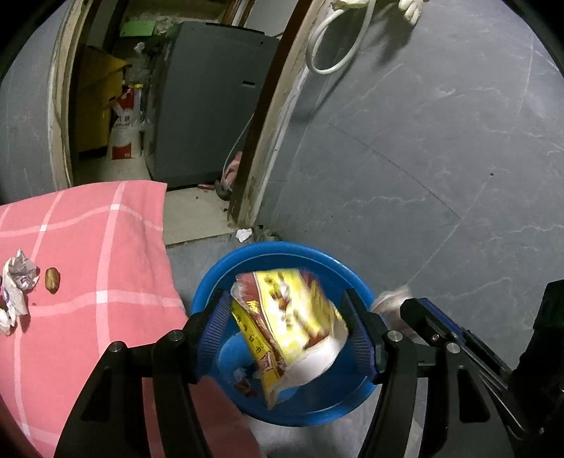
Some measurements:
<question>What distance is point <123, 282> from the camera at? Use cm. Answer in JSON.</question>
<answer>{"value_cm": 12.2}</answer>
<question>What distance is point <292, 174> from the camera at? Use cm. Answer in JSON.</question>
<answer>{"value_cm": 83.8}</answer>
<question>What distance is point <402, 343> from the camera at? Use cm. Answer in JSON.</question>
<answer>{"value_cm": 6.6}</answer>
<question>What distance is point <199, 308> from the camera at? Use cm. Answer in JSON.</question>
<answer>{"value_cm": 22.7}</answer>
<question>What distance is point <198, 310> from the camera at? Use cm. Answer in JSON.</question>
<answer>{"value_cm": 22.5}</answer>
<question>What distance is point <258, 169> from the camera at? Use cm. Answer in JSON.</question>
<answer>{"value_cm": 80.0}</answer>
